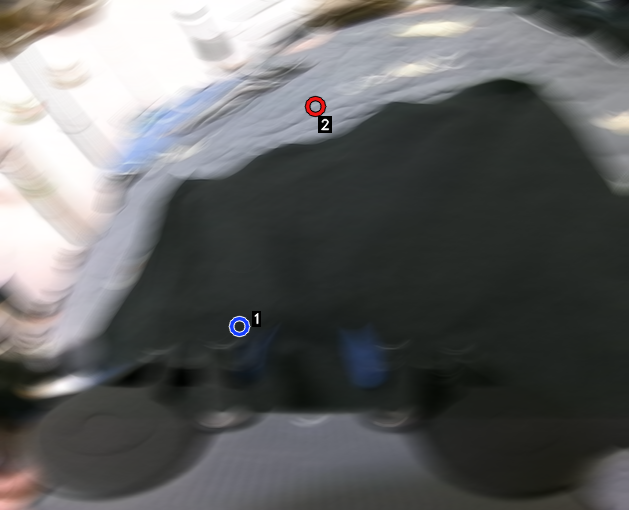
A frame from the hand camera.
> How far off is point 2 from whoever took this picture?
About 44.4 cm.
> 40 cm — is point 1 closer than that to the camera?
Yes.
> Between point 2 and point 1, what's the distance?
About 40.0 cm.
